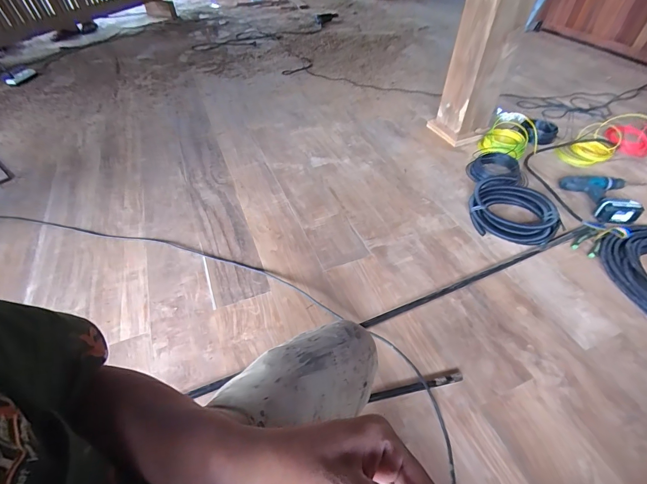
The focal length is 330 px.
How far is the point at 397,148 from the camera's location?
1.443 meters

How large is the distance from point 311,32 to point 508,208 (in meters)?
2.074

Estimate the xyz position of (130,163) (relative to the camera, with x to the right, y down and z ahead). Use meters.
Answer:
(-0.814, -0.332, 1.376)

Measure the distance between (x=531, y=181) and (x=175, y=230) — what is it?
4.469 ft

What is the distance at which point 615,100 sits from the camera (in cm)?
162.6

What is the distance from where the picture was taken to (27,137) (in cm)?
146.0

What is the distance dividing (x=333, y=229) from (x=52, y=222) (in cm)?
97.1

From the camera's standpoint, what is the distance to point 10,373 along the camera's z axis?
0.729 ft

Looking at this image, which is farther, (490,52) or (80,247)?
(490,52)

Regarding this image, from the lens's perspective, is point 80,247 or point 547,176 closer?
point 80,247

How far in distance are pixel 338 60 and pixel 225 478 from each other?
2290mm

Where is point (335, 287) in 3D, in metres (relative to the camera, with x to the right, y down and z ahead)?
(0.036, 0.136, 0.970)

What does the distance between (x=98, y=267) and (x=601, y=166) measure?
1883 mm

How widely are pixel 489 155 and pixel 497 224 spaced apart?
1.186 ft

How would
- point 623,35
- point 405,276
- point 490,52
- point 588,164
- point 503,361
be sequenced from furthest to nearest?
point 623,35
point 588,164
point 490,52
point 405,276
point 503,361

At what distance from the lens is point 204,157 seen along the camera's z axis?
143.1 centimetres

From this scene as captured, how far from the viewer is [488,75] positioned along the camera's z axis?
1.268 meters

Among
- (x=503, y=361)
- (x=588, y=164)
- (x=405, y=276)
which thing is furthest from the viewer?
(x=588, y=164)

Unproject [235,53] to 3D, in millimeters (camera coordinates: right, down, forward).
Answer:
(-594, -1275, 2196)

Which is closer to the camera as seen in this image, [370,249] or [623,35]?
[370,249]

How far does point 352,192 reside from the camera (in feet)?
4.149

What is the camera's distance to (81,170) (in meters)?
1.285

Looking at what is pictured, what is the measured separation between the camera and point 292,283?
964 mm
